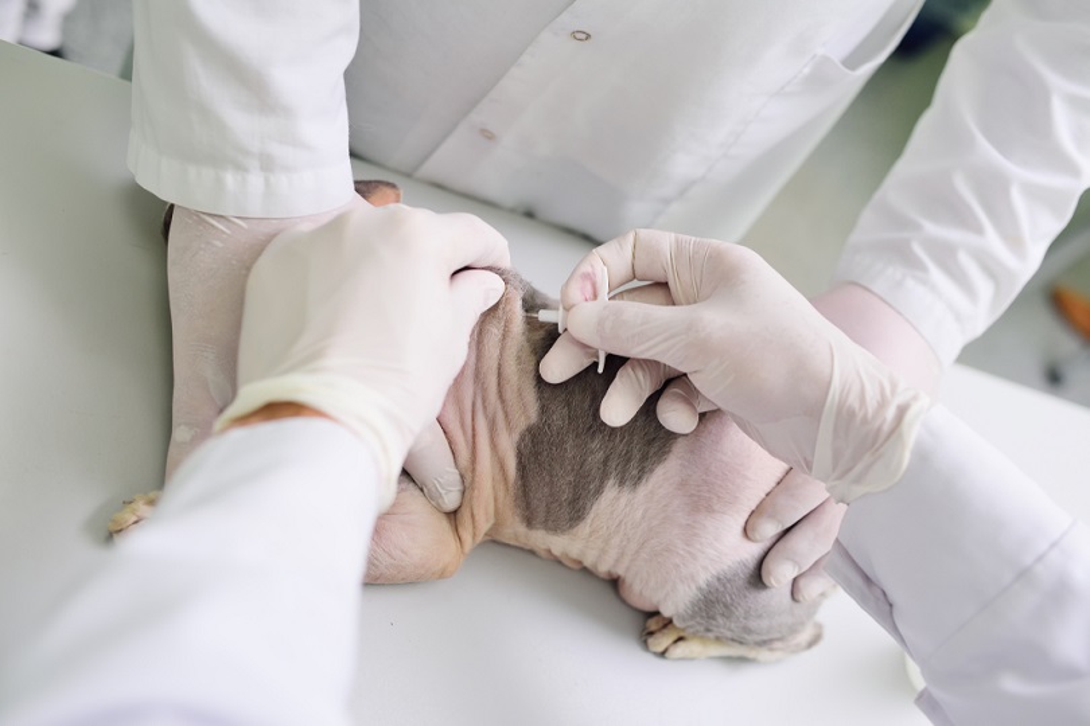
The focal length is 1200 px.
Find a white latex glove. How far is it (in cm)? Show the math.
Pixel: (748, 356)
Opposite edges: (587, 257), (907, 451)
Size in the image = √((907 - 587)² + (451 - 257)²) = 374 px
True size ≈ 17.0 cm
Depth = focal length × true size / size in the image = 1200 × 17.0 / 374 = 54.5 cm
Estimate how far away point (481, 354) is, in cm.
61.0
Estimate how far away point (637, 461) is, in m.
0.609
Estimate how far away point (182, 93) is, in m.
0.537
